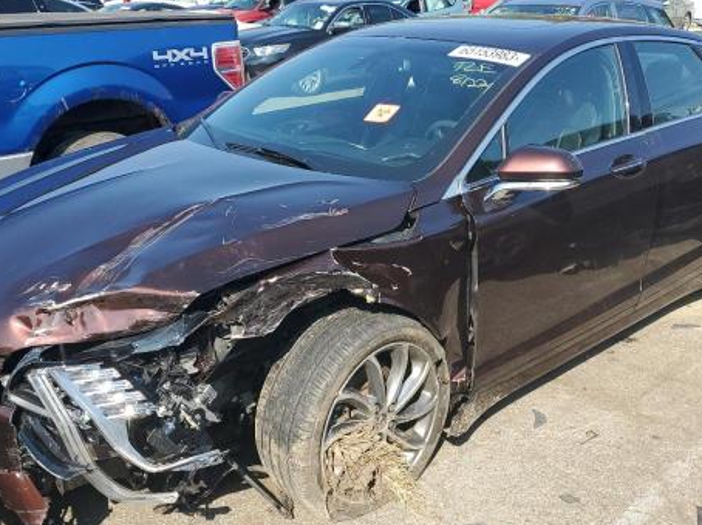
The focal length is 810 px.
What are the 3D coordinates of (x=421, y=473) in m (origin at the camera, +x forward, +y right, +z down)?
(3.24, 0.28, 0.84)

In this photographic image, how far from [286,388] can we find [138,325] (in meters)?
0.56

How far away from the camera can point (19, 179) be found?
11.5ft

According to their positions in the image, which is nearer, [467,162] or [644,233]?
[467,162]

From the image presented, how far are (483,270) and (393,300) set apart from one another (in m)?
0.46

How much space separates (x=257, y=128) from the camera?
148 inches

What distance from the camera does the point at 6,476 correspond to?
2454 millimetres

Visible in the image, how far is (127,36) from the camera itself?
5.59 metres

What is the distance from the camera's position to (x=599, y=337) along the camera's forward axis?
396 centimetres

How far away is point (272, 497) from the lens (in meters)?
2.91

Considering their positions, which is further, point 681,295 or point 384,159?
point 681,295

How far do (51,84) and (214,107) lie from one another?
1600mm

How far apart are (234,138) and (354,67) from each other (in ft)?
2.25

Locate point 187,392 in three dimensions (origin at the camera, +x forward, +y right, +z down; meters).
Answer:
(2.54, -0.51, 0.41)

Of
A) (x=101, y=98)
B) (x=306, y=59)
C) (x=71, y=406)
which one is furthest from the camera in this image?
(x=101, y=98)

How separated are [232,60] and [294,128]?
2820 mm

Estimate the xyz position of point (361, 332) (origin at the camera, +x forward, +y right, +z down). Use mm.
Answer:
(2795, 34, 242)

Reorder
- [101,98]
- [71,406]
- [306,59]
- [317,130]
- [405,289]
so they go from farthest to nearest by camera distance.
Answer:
[101,98], [306,59], [317,130], [405,289], [71,406]

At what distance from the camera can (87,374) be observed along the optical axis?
241 centimetres

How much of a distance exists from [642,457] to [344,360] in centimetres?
154

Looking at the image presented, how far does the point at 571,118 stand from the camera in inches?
141

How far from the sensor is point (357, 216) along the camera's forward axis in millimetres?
2851

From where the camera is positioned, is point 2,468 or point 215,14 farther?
point 215,14
